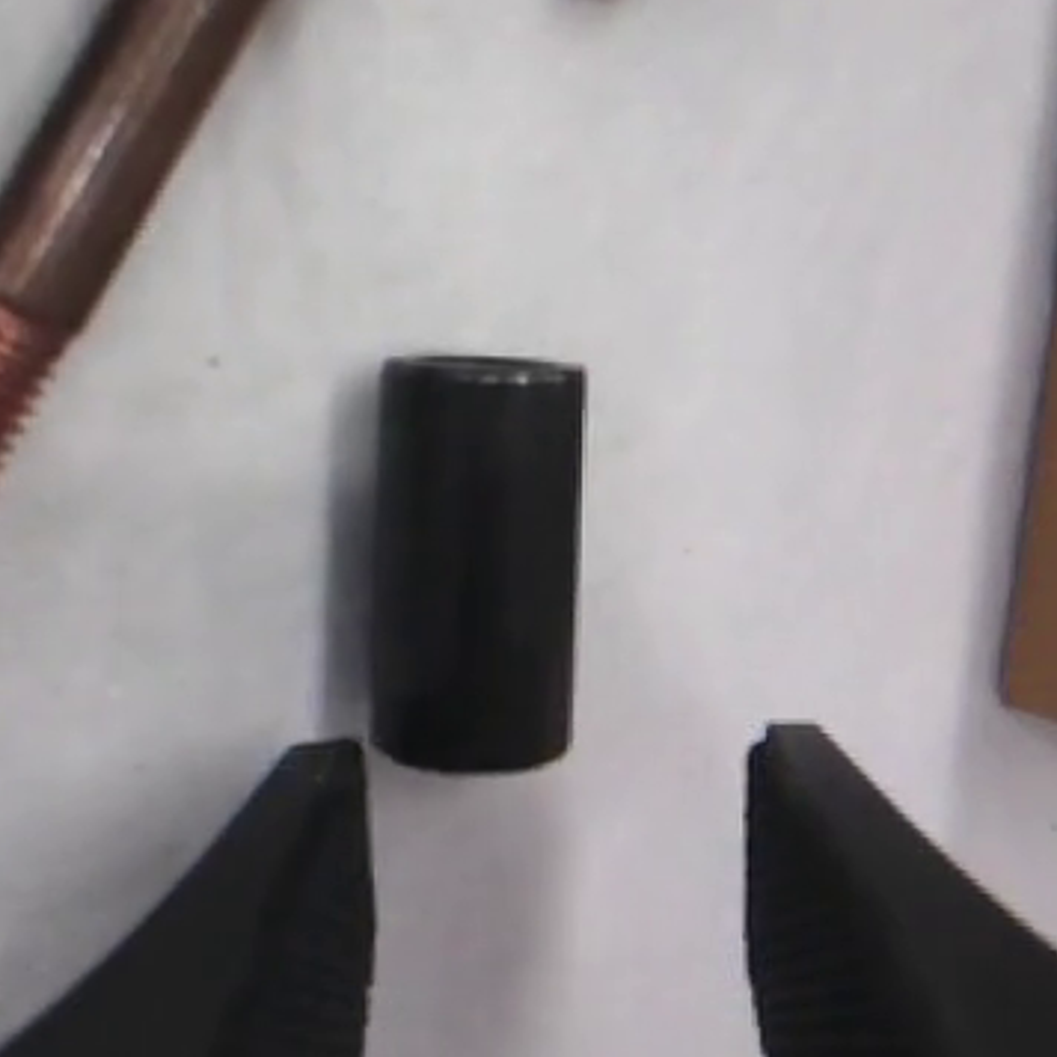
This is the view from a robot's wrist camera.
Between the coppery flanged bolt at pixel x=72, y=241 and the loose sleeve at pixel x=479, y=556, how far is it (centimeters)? 4.0 centimeters.
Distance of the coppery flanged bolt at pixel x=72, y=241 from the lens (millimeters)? 103 millimeters.
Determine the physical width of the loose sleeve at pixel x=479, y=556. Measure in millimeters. 18 millimeters.
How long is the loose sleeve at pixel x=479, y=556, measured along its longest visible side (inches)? 1.4 inches.
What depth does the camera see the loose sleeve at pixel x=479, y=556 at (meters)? 0.121 meters.
